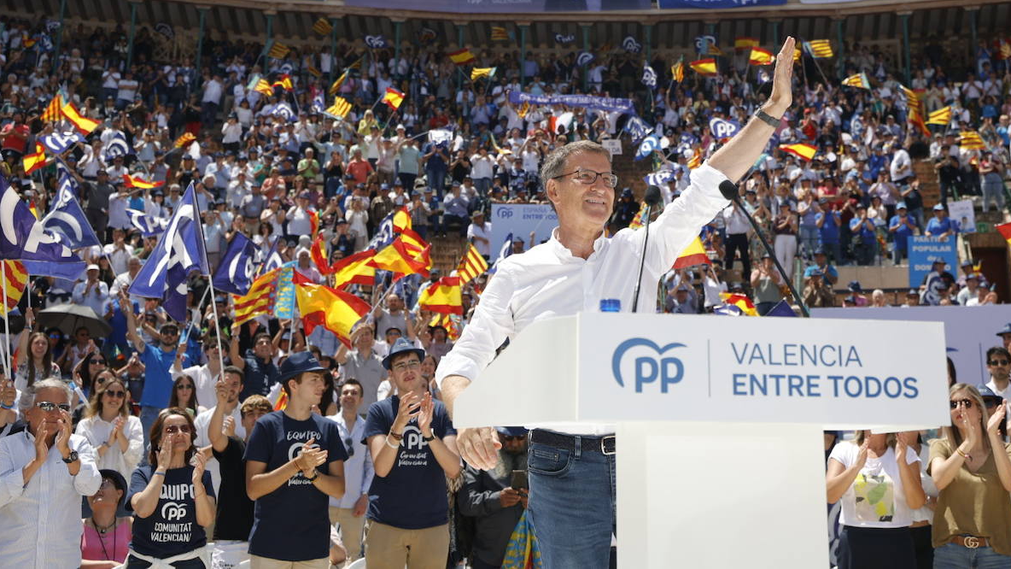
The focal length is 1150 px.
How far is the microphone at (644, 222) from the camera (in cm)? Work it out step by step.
Edges: (660, 190), (631, 311)
True size across the line of sight ≈ 37.6 cm
Size in the image = √((660 - 631)² + (311 - 190)²) = 124 px
Depth = focal length · true size / size in the image = 1150 · 37.6 / 124 = 348.7 cm
